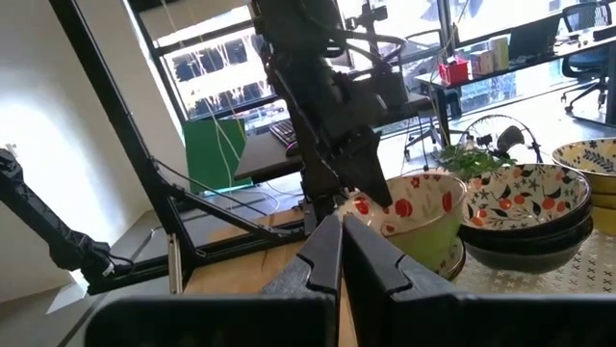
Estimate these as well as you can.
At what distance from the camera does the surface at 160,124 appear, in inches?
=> Looks like 136.3 inches.
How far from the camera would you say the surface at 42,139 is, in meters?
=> It's about 2.800 meters away.
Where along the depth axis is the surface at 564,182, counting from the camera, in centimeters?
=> Looks like 29.9 centimeters.
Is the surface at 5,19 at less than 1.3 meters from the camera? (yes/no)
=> no
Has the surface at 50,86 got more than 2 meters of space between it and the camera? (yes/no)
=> yes
